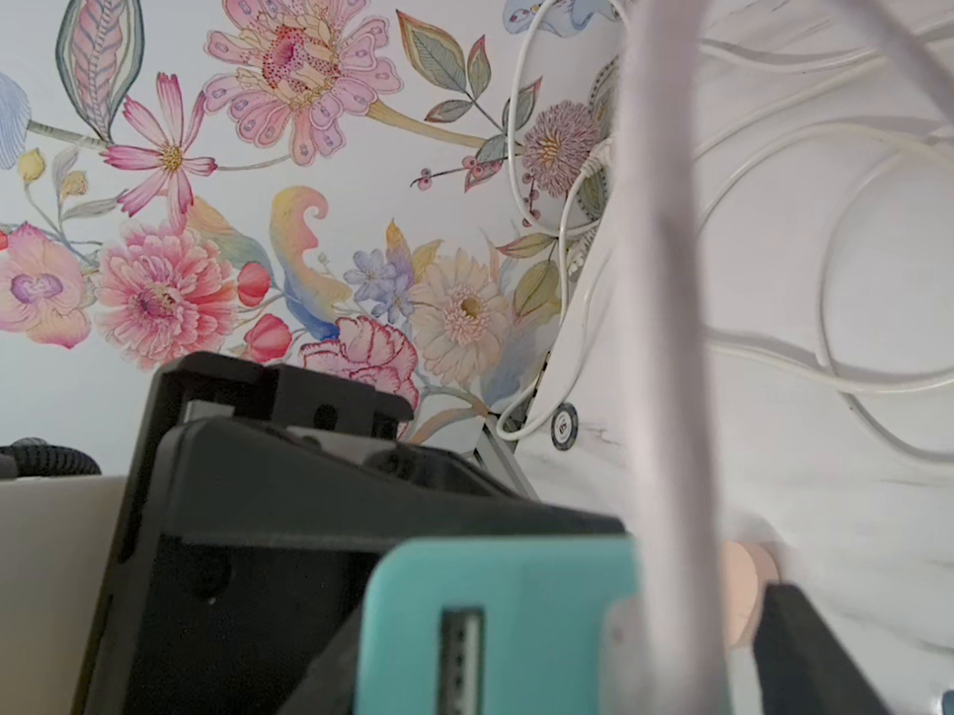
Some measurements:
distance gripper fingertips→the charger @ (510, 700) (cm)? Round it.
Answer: 3 cm
